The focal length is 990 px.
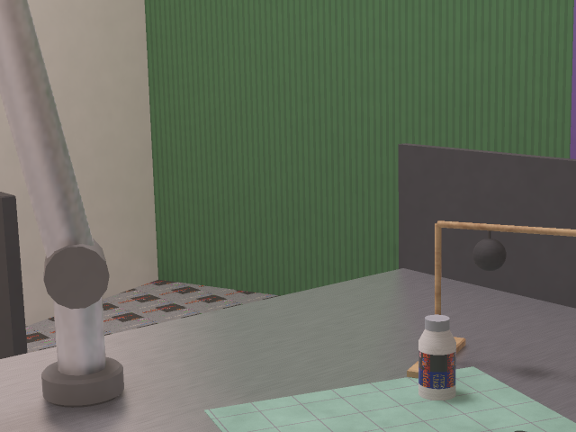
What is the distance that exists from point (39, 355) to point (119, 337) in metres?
0.130

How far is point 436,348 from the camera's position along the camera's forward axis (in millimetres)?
1193

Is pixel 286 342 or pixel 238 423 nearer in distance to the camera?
pixel 238 423

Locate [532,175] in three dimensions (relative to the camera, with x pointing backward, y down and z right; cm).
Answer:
(-162.7, -6.6, 40.1)

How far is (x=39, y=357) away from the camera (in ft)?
4.615

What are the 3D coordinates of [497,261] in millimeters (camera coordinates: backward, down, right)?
(-1273, 59, 269)

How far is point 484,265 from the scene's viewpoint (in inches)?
50.35

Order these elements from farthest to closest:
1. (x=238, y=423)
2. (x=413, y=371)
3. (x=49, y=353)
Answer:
(x=49, y=353), (x=413, y=371), (x=238, y=423)

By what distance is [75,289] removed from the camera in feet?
3.905

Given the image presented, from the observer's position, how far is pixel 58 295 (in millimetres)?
1187

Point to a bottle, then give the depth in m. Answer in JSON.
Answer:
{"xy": [436, 360], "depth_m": 1.196}

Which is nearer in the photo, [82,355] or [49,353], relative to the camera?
[82,355]

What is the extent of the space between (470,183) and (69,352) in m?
0.816

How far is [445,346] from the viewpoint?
1.194 m

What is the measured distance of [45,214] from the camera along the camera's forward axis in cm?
118.4

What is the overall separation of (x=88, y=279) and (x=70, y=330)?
0.240ft

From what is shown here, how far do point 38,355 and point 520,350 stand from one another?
68.9 centimetres

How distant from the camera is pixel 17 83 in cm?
114.7
